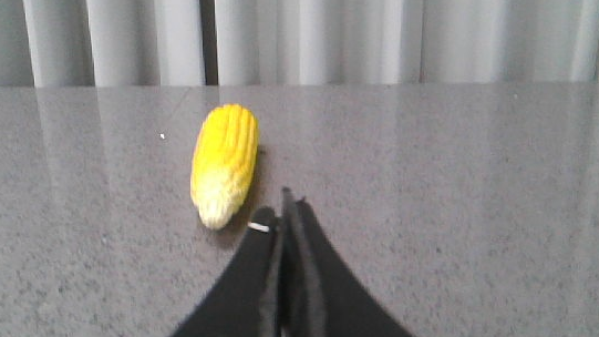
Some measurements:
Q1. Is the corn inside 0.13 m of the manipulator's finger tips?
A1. no

